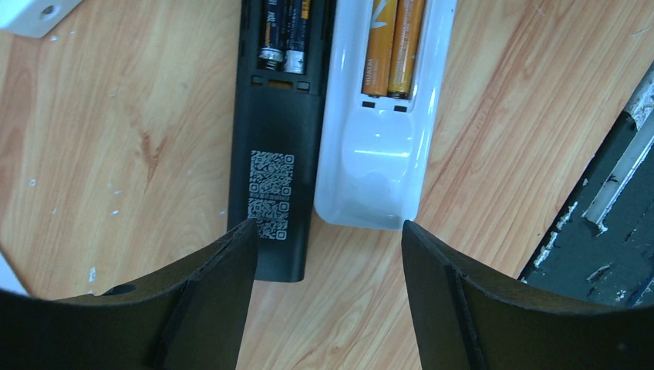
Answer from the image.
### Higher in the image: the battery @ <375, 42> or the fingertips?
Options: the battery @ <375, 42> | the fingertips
the battery @ <375, 42>

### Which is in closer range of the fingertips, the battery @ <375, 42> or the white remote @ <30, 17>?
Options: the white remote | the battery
the battery

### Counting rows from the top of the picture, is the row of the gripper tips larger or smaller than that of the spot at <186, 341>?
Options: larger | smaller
smaller

